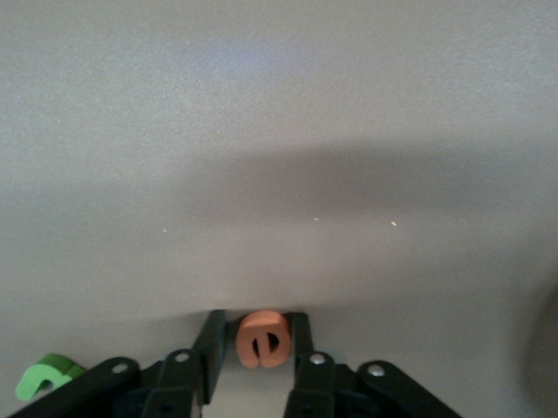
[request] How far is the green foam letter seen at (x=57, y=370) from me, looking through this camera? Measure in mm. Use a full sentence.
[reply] The distance between the camera and the green foam letter seen at (x=57, y=370) comes out to 155 mm.
